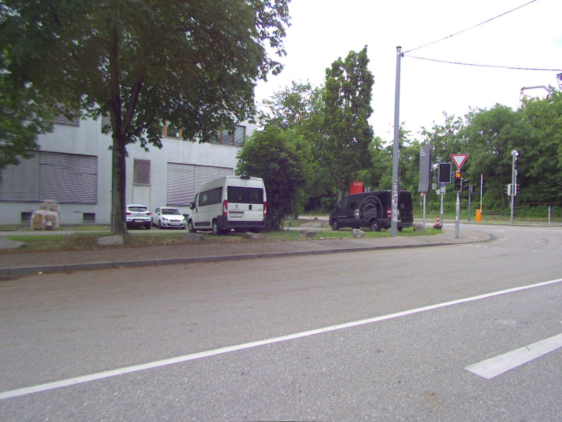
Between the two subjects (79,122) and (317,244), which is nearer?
(317,244)

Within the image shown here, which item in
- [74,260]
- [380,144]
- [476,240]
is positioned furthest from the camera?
[380,144]

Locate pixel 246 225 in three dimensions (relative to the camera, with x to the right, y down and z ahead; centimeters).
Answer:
(-147, 59, 1464)

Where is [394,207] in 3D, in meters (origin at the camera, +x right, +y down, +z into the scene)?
(6.21, -0.18, 18.73)

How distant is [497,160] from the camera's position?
37942 millimetres

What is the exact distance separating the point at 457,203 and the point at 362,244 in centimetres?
3791

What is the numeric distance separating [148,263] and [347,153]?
20295 mm

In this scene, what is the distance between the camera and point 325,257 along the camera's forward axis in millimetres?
10364

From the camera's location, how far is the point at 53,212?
67.9 ft

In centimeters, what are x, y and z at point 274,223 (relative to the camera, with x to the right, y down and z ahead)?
(-36, 65, 1911)

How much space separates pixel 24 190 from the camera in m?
23.8

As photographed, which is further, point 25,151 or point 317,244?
point 25,151

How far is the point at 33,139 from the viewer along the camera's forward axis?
855 inches

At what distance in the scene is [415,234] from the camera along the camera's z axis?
56.6 ft

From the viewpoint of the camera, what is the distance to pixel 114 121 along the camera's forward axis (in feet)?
40.5

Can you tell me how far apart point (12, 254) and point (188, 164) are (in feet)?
69.3

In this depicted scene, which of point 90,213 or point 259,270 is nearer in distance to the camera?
point 259,270

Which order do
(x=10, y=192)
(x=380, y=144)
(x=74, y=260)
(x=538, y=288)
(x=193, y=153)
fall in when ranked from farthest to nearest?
(x=380, y=144)
(x=193, y=153)
(x=10, y=192)
(x=74, y=260)
(x=538, y=288)

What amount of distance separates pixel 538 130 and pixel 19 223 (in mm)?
45108

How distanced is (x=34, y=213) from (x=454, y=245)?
2212 centimetres

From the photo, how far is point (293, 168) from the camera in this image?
1715cm

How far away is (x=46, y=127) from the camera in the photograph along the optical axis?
2113cm

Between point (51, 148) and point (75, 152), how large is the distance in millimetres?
1472
